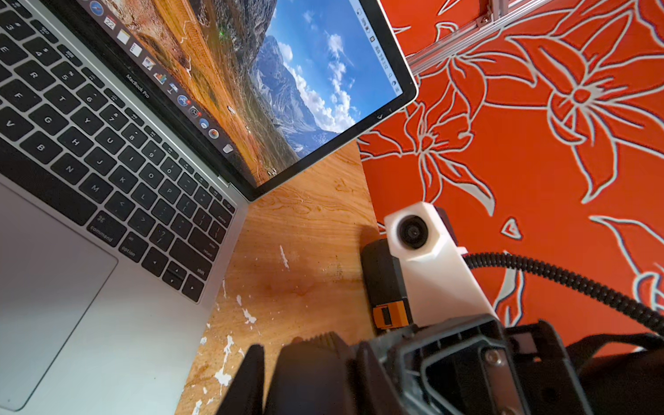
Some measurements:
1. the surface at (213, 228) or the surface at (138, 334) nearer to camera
The surface at (138, 334).
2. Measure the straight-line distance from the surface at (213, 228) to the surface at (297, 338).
Approximately 6.4 inches.
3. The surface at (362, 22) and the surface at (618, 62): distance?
Approximately 25.9 inches.
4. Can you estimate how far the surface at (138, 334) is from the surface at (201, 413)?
Approximately 3.2 inches.
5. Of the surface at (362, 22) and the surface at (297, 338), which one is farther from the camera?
The surface at (297, 338).
